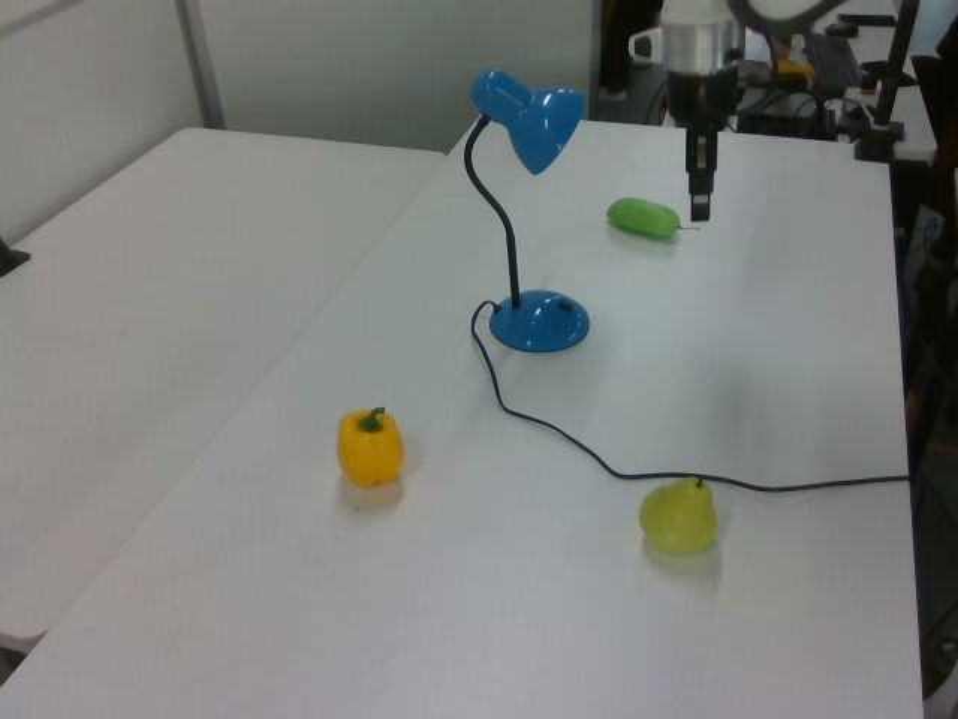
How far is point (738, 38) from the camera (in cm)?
95.1
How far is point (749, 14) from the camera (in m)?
0.839
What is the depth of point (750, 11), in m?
0.835
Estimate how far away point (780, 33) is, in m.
0.848
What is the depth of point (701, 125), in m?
0.994
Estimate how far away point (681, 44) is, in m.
0.951
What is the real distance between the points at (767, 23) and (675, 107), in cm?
17.5
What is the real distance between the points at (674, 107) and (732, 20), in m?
0.106
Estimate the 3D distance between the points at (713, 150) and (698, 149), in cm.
3.3
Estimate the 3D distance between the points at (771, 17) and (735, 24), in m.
0.116
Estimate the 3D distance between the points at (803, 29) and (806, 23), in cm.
0.7
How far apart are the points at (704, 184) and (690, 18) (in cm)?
18.7
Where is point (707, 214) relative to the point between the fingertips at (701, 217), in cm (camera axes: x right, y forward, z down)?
0.4, -1.1, -0.2
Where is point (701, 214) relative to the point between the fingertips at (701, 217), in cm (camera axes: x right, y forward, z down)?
-0.4, -1.7, -0.1
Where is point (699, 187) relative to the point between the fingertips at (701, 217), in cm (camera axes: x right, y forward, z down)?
-1.4, -5.2, -2.6
